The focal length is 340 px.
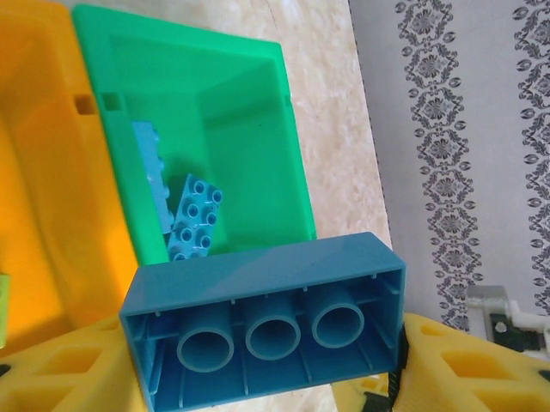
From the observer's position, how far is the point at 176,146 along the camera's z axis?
23.7 centimetres

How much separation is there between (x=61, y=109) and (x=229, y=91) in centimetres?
12.6

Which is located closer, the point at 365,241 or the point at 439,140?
the point at 365,241

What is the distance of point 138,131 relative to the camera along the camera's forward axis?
0.181 meters

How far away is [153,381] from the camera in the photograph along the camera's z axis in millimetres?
77

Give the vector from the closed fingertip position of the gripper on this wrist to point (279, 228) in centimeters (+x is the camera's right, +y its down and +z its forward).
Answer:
(0.6, -2.1, 14.0)

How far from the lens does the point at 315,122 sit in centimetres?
37.6

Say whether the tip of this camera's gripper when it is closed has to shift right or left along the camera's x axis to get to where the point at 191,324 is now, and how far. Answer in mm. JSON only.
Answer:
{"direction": "left", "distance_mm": 18}

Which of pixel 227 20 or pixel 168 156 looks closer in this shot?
pixel 168 156

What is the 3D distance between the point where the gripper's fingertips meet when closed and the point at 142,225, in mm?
69

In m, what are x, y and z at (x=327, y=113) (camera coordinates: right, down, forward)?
(0.069, -0.112, 0.396)

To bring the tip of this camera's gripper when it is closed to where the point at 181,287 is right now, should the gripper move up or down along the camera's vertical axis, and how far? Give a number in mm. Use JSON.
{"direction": "up", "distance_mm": 17}

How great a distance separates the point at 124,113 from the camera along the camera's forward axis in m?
0.129

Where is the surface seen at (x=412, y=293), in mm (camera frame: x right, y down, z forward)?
(256, 151, 603)

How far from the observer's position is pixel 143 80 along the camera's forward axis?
0.620 ft

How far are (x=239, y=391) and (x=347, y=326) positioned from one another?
3.1 cm

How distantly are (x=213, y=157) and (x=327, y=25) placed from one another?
262mm

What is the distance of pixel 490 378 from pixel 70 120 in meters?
0.142

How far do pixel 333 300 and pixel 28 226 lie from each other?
0.538ft

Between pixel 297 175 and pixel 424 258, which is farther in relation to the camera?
pixel 424 258

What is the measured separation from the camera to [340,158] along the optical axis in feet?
1.363

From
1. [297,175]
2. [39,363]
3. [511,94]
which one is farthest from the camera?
[511,94]

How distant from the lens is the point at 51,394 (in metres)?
0.056

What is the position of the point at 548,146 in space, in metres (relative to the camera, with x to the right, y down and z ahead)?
(0.351, -0.079, 0.420)

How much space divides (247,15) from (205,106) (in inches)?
4.47

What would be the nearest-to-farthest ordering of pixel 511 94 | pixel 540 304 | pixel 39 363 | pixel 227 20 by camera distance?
1. pixel 39 363
2. pixel 227 20
3. pixel 511 94
4. pixel 540 304

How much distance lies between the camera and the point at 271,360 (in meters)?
0.086
